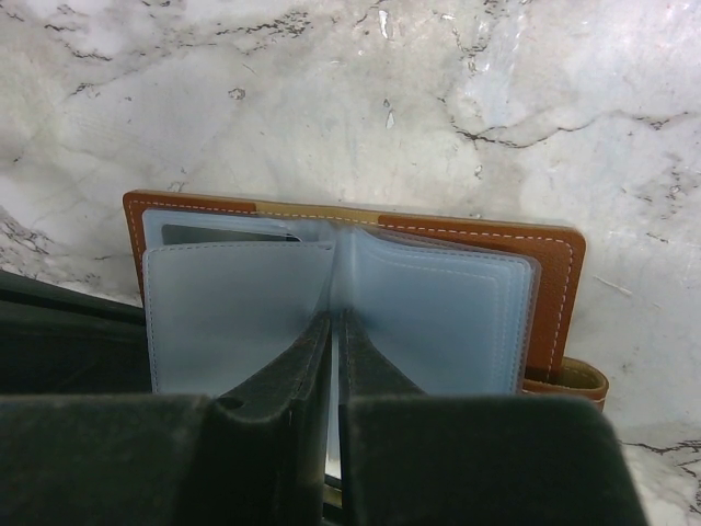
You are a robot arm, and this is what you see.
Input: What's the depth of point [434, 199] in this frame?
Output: ~0.129 m
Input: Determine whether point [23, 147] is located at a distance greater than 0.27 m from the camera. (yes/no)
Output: no
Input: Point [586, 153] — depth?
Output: ~0.111 m
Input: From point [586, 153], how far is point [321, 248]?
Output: ~0.078 m
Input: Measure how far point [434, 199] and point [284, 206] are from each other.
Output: ~0.049 m
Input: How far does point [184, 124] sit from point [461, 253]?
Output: ~0.103 m
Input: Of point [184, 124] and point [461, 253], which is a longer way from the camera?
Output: point [184, 124]
